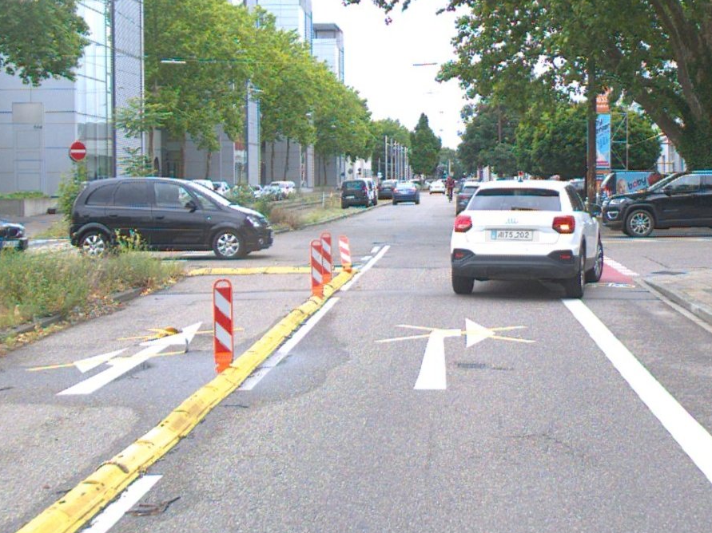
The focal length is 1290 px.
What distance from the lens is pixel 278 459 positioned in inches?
296

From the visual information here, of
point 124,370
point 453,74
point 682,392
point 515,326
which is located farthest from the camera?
point 453,74

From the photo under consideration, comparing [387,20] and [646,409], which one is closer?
[646,409]

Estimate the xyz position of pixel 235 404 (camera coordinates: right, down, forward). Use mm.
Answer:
(-891, 980, 9803)

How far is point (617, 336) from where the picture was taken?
13.2 metres

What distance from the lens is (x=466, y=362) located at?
11409mm

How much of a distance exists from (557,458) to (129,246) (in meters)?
15.9

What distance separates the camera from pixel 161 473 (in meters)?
7.27

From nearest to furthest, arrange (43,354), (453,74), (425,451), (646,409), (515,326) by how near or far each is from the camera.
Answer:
(425,451)
(646,409)
(43,354)
(515,326)
(453,74)

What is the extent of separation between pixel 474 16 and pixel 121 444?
40.8 m

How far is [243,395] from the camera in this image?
32.8 feet

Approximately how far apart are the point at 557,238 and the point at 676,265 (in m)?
7.58

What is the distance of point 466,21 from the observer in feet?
153

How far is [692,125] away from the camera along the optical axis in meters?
38.7

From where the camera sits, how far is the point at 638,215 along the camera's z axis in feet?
105

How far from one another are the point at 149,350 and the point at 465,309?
14.7ft

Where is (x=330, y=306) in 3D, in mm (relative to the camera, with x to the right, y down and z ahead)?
(-316, 481, 16465)

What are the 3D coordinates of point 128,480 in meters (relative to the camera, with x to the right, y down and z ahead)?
(-1.18, 1.06, 6.92)

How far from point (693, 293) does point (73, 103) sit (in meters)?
60.8

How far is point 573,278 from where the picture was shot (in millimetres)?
16489

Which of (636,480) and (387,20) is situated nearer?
(636,480)

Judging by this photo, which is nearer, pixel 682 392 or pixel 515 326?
pixel 682 392

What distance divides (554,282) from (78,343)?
663cm
